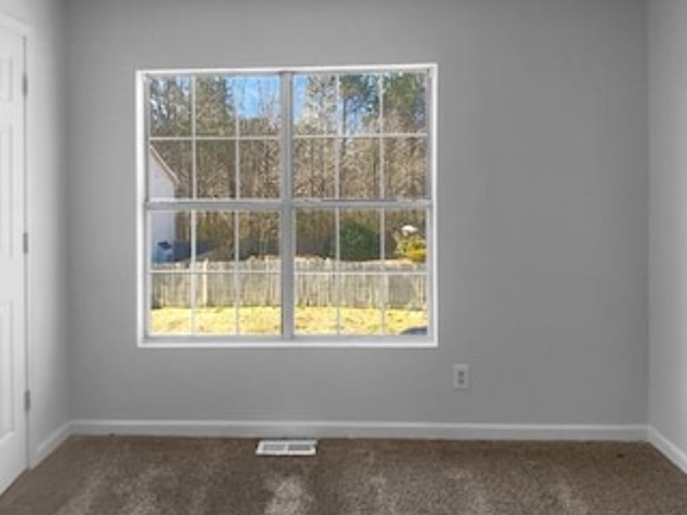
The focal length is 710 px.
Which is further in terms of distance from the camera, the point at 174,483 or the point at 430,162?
the point at 430,162

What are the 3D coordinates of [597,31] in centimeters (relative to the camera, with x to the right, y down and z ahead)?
(136, -121, 372)

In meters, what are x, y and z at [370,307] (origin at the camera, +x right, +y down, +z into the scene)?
(0.15, 0.28, 4.01)

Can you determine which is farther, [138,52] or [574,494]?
[138,52]

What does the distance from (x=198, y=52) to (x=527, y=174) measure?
6.24 ft

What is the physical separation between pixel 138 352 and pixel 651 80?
313 cm

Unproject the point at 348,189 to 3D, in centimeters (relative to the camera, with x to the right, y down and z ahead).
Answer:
(3, -39, 399)

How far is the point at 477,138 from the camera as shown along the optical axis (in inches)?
149

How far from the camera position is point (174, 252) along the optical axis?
4.05m

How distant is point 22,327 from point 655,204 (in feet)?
10.5

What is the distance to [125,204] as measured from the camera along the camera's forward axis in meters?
3.91

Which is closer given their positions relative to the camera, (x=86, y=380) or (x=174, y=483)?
(x=174, y=483)

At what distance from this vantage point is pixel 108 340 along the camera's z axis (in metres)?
3.96

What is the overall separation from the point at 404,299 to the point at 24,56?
2.31 meters

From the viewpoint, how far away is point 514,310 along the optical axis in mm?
3851

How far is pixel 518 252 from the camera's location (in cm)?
382

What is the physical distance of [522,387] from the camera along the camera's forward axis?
389 cm

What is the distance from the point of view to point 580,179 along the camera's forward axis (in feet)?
12.4

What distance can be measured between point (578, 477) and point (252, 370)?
1745 millimetres

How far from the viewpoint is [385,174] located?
3.97 meters

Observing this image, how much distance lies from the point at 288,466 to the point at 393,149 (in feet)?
5.80
